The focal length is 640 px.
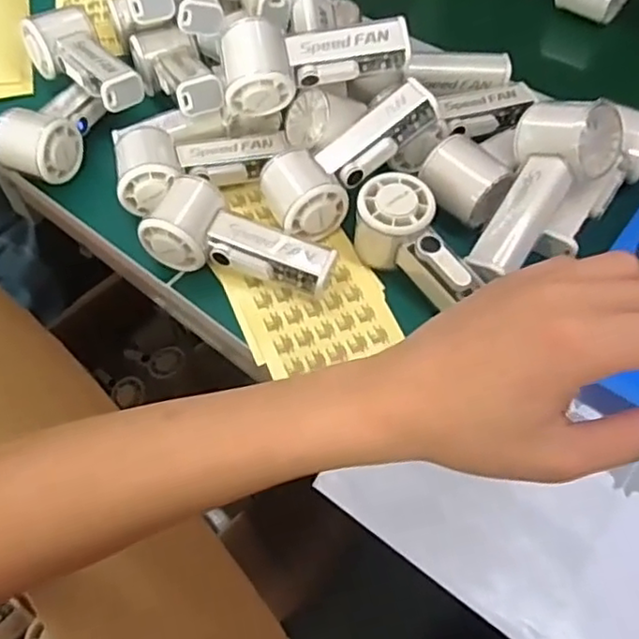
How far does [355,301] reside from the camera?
501 millimetres

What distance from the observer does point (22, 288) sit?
0.984 meters

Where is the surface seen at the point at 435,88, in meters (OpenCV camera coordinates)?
(0.107, -0.216, 0.601)

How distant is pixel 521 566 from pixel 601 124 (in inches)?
12.90

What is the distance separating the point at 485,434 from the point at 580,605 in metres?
0.216

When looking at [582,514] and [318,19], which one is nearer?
[582,514]

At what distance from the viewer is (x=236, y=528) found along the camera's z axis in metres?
0.726

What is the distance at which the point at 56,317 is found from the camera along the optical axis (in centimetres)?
102.4

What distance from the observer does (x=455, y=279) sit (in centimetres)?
46.0

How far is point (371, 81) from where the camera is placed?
1.876ft

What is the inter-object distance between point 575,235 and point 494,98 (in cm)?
16.1

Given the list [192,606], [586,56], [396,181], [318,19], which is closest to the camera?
[192,606]

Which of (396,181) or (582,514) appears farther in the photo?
(396,181)

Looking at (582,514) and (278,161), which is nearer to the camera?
(582,514)

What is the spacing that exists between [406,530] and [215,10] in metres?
0.462

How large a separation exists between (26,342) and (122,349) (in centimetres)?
43.2

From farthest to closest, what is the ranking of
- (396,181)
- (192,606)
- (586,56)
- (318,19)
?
1. (586,56)
2. (318,19)
3. (396,181)
4. (192,606)

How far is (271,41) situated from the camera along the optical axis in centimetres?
51.3

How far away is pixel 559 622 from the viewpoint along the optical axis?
38.8 centimetres

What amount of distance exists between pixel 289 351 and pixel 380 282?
96 mm

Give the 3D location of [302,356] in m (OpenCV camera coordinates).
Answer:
(-0.014, 0.028, 0.476)

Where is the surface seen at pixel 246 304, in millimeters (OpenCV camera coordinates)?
(-58, -11, 498)

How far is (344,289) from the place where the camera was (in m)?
0.508
